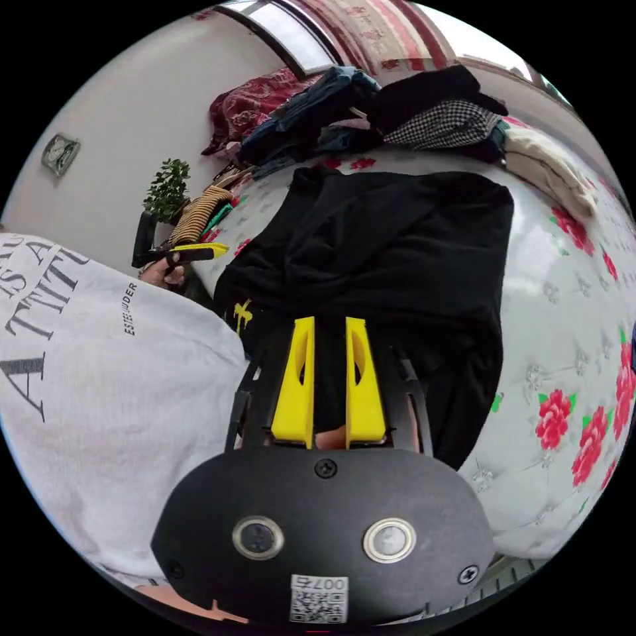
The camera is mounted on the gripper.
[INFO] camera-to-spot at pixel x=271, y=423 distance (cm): 6.3
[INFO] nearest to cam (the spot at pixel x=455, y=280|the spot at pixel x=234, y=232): spot at pixel x=455, y=280
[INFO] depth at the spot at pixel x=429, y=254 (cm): 21.9
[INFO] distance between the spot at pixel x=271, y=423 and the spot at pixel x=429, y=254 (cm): 26.6
